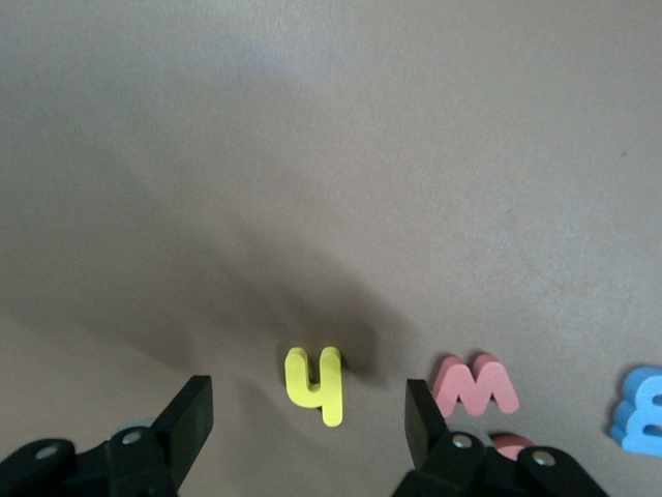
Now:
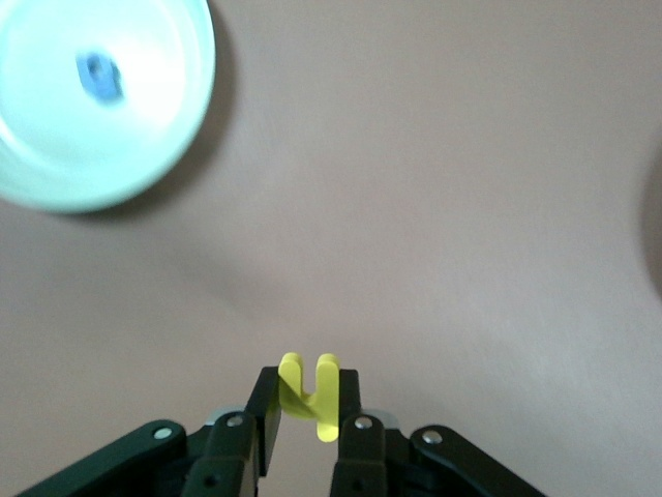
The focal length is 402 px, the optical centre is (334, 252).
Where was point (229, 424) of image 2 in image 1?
on the gripper
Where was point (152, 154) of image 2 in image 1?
out of view
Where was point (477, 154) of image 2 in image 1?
out of view
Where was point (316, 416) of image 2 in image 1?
moved
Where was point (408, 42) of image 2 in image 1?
out of view
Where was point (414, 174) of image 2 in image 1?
out of view
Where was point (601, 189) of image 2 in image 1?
out of view
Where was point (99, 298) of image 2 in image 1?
out of view
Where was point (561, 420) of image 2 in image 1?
out of view
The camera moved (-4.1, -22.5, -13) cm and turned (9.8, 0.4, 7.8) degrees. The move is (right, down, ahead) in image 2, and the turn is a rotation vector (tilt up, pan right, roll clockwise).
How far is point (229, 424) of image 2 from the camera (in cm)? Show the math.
In image 1: it moves with the camera, so can't triangulate
Depth ~ 11.7 cm
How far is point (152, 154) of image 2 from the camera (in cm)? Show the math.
In image 1: out of view, so can't triangulate
Depth ~ 26.9 cm
